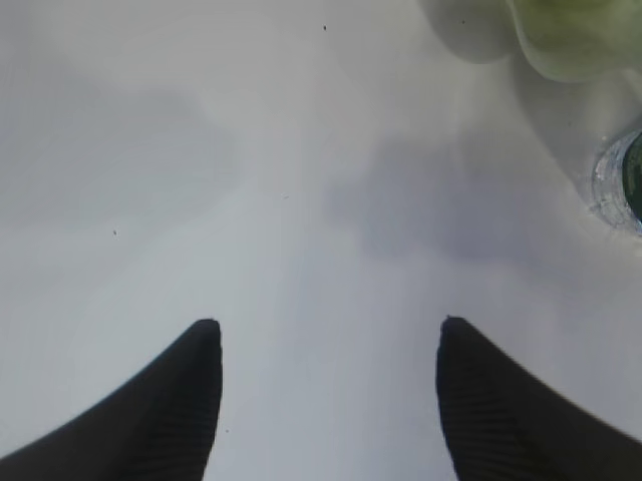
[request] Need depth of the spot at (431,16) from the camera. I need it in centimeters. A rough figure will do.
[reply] It's about 26 centimeters away.
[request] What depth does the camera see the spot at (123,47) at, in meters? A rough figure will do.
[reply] I'd estimate 0.25 meters.
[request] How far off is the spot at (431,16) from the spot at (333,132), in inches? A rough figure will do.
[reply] roughly 3 inches
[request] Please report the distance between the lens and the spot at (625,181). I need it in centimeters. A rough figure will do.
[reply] 23 centimeters from the camera.
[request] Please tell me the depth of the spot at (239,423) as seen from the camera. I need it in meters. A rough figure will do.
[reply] Somewhere near 0.24 meters.
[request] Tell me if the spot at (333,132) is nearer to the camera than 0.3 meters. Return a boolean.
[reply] True
